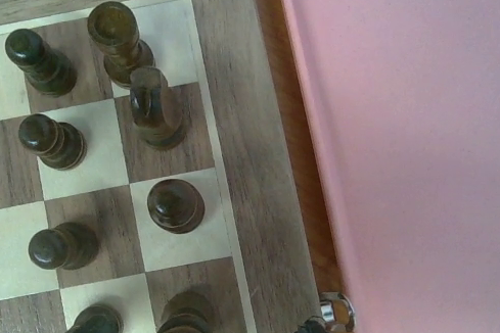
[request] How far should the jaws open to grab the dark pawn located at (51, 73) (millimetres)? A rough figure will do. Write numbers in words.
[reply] twelve millimetres
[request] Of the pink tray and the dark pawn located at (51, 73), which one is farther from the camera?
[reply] the pink tray
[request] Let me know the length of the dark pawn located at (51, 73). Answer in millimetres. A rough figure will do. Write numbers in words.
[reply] twenty-seven millimetres
